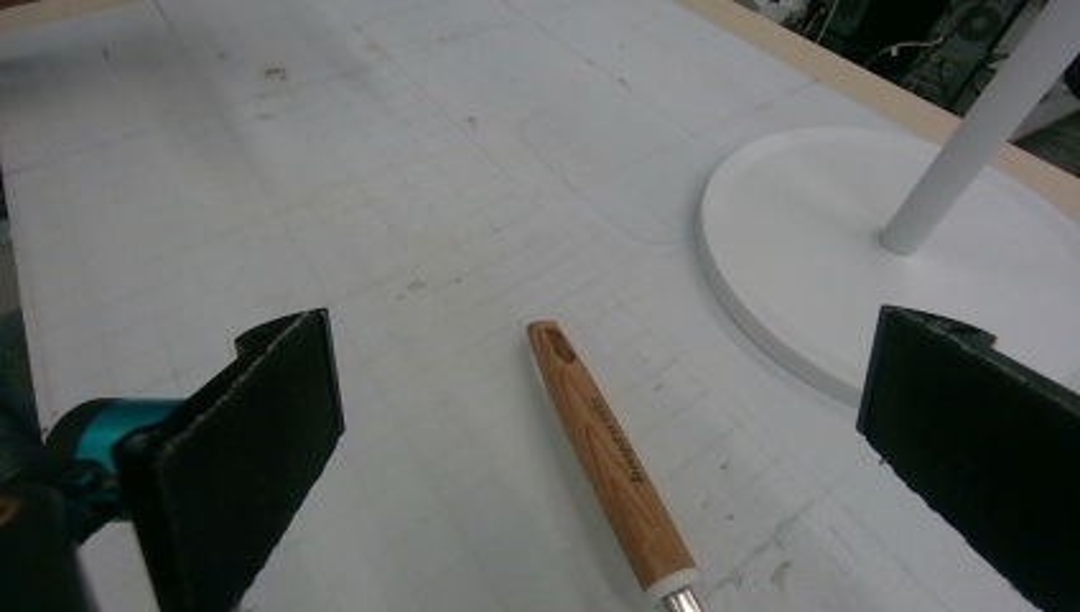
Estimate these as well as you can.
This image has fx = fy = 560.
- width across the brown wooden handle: 1.9cm
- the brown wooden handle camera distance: 18.7cm
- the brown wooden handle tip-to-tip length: 11.1cm
